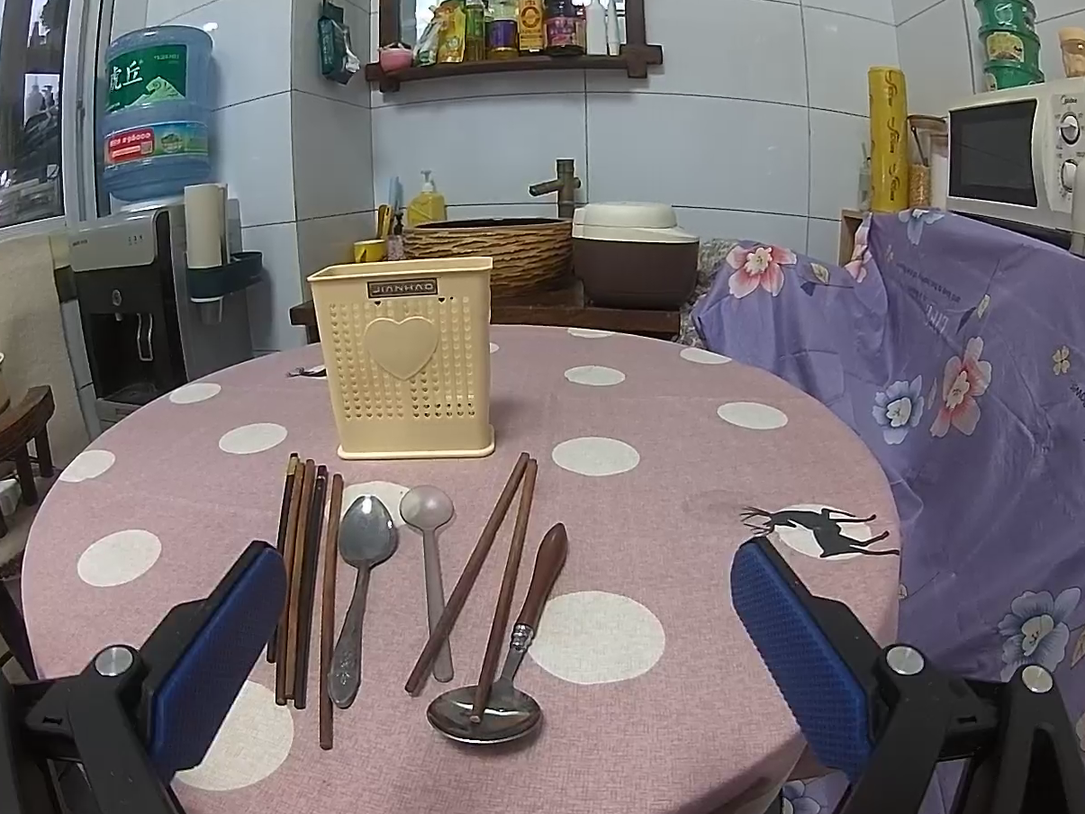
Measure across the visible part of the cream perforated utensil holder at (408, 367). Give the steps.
Real size ≈ 13.1 cm
Edges: (324, 360), (489, 356)
Size in the image = √((489 - 324)² + (360 - 356)²) = 165 px
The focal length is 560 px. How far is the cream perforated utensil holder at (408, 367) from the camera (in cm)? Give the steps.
Depth = focal length · real size / size in the image = 560 · 13.1 / 165 = 44.5 cm
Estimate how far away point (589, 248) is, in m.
0.946
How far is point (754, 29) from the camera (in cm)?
110.7
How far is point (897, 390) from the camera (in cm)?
85.8
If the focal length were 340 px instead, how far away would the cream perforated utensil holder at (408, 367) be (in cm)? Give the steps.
Depth = focal length · real size / size in the image = 340 · 13.1 / 165 = 27.0 cm
